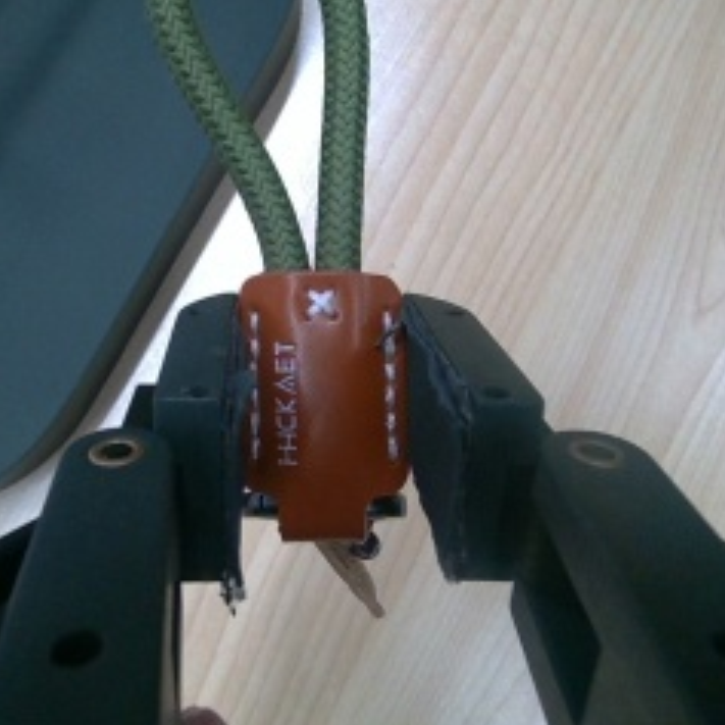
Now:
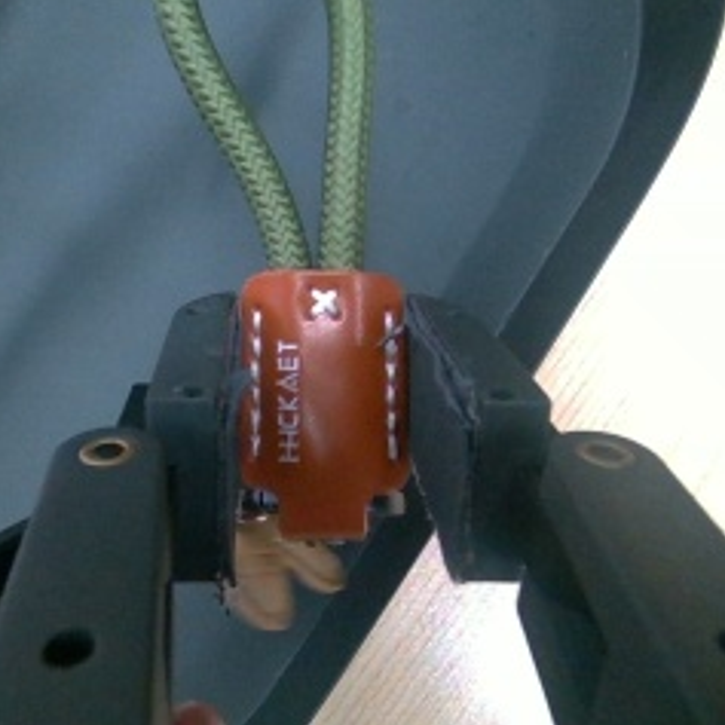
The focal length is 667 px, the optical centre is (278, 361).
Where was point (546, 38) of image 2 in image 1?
out of view
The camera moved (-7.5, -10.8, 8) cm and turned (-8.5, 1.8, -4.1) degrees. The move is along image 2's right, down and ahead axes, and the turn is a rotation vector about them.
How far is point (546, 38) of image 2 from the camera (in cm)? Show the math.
In image 1: out of view, so can't triangulate
Depth ≈ 16.0 cm
